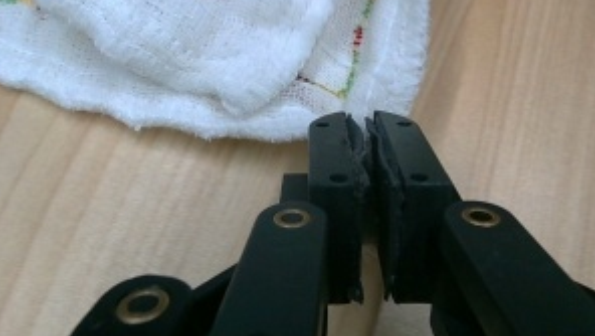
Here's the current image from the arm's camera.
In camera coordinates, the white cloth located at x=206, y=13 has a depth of 119 millimeters.
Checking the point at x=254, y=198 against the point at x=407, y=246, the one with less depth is the point at x=407, y=246.
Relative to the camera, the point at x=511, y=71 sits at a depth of 124 millimeters.
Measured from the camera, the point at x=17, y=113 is 130 millimeters away.
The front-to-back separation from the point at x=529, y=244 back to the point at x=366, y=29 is 56 millimeters.
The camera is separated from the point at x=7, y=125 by 129 millimeters.
